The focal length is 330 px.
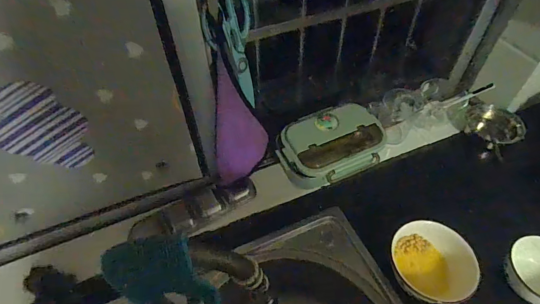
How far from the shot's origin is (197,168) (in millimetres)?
660

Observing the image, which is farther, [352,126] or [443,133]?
[443,133]

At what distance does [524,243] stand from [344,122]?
15.51 inches

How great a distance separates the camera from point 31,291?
610 mm

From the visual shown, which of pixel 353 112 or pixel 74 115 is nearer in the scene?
pixel 74 115

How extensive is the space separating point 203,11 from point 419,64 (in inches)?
25.99

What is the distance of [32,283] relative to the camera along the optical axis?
0.613 metres

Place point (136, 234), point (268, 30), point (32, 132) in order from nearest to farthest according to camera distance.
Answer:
1. point (32, 132)
2. point (136, 234)
3. point (268, 30)

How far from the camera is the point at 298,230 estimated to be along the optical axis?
64.7 cm

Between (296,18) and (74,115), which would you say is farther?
(296,18)

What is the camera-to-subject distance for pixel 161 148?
597mm

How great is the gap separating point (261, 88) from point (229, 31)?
26.4 cm

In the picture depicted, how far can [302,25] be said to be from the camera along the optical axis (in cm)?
72.8

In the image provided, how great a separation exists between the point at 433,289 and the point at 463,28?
62.0 centimetres

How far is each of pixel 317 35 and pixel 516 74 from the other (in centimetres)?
47.3

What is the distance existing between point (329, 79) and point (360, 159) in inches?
9.74

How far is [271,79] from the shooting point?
0.761 meters

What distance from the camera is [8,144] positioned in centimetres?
46.8

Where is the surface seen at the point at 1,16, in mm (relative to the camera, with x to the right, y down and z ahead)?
(-298, -150, 367)

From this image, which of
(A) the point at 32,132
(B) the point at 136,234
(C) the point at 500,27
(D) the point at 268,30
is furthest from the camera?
(C) the point at 500,27

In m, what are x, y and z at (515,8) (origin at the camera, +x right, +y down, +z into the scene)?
(0.539, -0.316, 0.730)

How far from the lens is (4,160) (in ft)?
2.160

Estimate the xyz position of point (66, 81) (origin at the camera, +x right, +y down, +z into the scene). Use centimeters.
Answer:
(-27.4, -9.5, 44.6)
